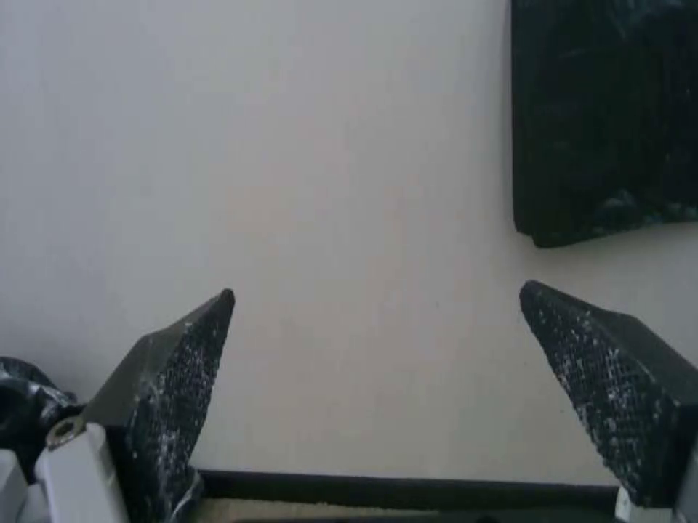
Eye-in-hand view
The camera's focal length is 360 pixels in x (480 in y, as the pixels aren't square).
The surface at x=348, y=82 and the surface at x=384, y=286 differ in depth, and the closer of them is the surface at x=348, y=82.
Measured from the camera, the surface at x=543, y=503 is 63.9cm away.
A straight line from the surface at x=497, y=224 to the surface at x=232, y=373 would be 50.7cm long.
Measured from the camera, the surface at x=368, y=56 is 47.0cm away.
